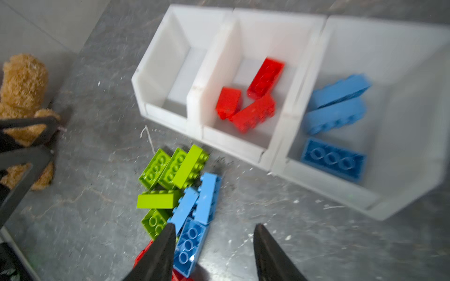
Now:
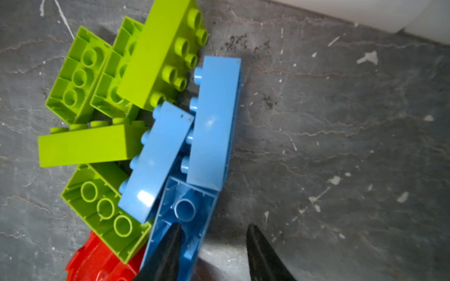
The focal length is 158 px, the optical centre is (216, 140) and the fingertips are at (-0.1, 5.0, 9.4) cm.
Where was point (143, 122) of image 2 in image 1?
[179, 191]
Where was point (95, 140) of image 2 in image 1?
[160, 199]
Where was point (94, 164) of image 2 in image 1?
[158, 209]
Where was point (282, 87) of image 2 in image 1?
[238, 181]
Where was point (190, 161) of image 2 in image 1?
[196, 211]
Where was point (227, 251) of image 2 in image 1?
[210, 260]
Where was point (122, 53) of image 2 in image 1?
[173, 160]
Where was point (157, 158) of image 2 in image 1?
[184, 209]
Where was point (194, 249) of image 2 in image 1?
[194, 254]
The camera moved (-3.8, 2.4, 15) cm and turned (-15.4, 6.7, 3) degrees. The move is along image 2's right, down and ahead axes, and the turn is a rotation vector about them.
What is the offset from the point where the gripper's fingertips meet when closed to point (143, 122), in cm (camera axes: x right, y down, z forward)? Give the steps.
Same point in image 1: (179, 191)
Lens distortion: small, but non-square pixels can throw off triangulation
Estimated depth ≈ 11.3 cm
Right of the camera = (x - centre x) · depth / focal length = (143 - 216) · 11.3 / 158 = -5.2 cm
Down from the camera = (y - centre y) · depth / focal length = (122 - 140) · 11.3 / 158 = -1.3 cm
From the fingertips = (right, down, depth) - fingertips = (-5.2, -1.3, 11.3) - (-0.1, 5.0, 9.4) = (-5.1, -6.3, 1.9) cm
Between the fingers? no
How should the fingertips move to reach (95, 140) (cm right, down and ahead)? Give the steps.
Same point in image 1: (160, 199)
Lens distortion: small
Without the rotation = (160, 199) rotated by (15.4, -6.7, -3) degrees = (145, 159)
Shift in x = 145 - 95 = 50 px
Pixels from centre = 145 - 216 = -71 px
Depth = (focal length · move right - pixels from centre · move ahead) / shift = (158 · (-3.8) - (-71) · 15) / 50 = (-600.4 - (-1065)) / 50 = 464.6 / 50 = 9.3 cm
Right of the camera = (x - centre x) · depth / focal length = (95 - 216) · 9.3 / 158 = -7.1 cm
Down from the camera = (y - centre y) · depth / focal length = (140 - 140) · 9.3 / 158 = 0.0 cm
From the fingertips = (right, down, depth) - fingertips = (-7.1, 0.0, 9.3) - (-0.1, 5.0, 9.4) = (-7.0, -5.0, -0.1) cm
Between the fingers? no
